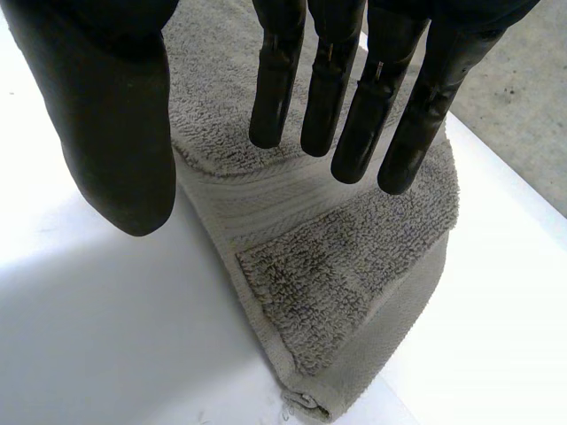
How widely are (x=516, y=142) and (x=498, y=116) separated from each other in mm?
49

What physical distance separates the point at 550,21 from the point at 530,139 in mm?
162

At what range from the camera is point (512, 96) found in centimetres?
53.0

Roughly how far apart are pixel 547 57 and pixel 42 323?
65.0 centimetres

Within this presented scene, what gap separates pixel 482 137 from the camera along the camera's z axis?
56.6 centimetres

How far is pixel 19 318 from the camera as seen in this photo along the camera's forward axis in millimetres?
134

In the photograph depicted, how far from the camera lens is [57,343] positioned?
0.441ft

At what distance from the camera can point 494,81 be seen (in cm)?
53.9

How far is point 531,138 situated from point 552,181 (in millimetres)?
73

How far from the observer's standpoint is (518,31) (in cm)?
50.6

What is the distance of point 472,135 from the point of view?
559 millimetres

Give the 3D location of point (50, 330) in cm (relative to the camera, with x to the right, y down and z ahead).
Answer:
(-9.0, 4.8, 13.6)

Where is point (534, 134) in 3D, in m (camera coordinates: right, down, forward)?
(0.386, -0.115, 0.525)

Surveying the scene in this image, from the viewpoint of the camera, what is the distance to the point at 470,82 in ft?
1.83

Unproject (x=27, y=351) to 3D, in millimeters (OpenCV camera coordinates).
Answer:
(-95, 53, 130)

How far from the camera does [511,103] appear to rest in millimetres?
532
